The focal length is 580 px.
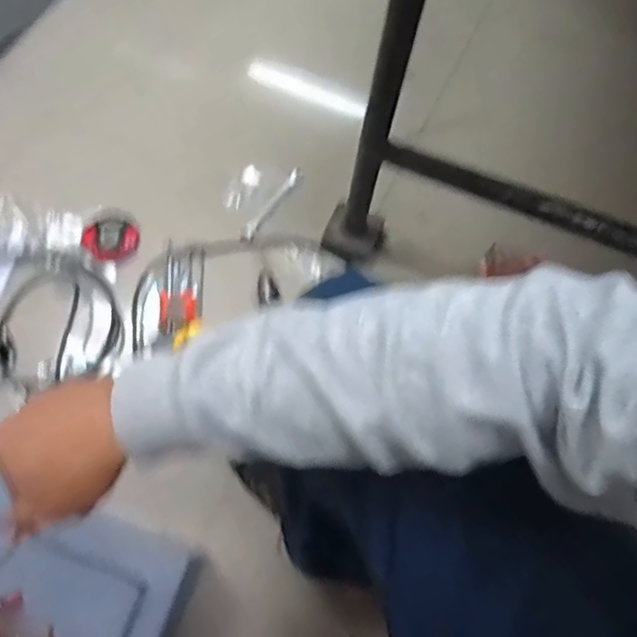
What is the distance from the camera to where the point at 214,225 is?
1.085 metres

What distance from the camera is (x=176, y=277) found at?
0.874 metres

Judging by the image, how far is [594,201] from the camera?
1304 mm

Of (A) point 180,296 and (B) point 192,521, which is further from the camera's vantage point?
(A) point 180,296

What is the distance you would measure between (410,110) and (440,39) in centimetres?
15.1

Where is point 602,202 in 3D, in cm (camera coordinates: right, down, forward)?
(62.4, -26.0, 130.5)

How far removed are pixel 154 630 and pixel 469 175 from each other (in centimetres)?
59.5

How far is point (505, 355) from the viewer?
259 millimetres

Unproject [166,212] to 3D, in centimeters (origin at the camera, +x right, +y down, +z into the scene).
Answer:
(-29.0, -20.3, 107.1)

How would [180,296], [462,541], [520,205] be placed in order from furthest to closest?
[180,296] > [520,205] > [462,541]

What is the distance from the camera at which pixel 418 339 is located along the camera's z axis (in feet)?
0.884

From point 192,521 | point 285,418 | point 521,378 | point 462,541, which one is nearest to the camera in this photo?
point 521,378

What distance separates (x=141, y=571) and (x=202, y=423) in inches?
16.49

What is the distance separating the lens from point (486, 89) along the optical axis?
1221 millimetres

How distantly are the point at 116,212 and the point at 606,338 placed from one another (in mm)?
822

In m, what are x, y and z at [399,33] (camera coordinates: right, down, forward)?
(0.076, -0.265, 0.521)

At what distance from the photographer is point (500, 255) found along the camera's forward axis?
897 mm

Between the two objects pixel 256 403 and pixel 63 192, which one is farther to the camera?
pixel 63 192

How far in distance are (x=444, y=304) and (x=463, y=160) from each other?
109.4 centimetres

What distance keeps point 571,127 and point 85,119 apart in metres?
1.003

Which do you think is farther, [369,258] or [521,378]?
[369,258]

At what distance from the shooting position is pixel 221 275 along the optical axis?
2.865ft

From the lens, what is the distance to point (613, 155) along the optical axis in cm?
126.0
